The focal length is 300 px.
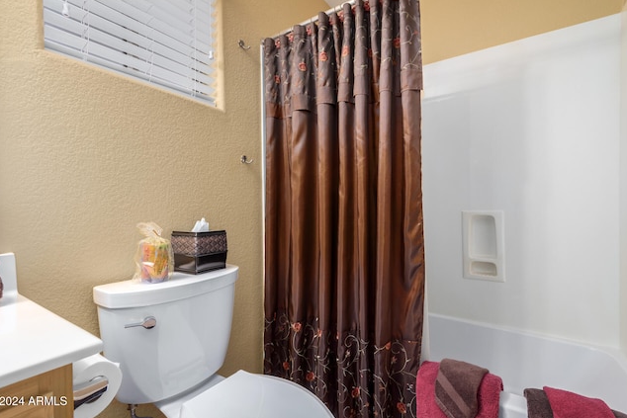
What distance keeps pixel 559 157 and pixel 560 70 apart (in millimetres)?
432

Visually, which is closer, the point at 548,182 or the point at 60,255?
the point at 60,255

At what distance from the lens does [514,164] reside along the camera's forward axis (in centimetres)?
159

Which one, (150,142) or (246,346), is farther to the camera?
(246,346)

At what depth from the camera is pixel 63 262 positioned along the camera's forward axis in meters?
0.87

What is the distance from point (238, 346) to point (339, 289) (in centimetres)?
59

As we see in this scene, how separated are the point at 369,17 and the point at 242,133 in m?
0.73

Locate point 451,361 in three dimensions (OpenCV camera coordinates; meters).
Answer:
(0.42, 0.46, 0.90)

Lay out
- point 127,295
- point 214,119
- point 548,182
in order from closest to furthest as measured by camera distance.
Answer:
point 127,295
point 214,119
point 548,182

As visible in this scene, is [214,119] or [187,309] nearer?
[187,309]

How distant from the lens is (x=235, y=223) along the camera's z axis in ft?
4.55

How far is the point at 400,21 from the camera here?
3.59 feet

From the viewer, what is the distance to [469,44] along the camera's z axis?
1713 mm

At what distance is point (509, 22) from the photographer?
160cm

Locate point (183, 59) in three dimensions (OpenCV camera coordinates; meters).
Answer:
(-0.52, -0.60, 1.20)

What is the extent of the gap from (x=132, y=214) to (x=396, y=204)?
0.95 metres

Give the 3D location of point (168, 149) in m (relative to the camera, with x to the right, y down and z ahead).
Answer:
(-0.55, -0.23, 1.14)

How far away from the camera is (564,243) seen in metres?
1.50

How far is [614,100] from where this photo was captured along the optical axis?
139cm

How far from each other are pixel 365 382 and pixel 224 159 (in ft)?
3.60

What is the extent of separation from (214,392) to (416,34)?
1409mm

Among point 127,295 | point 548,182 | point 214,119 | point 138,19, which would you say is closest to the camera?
point 127,295

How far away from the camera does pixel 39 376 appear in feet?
1.42
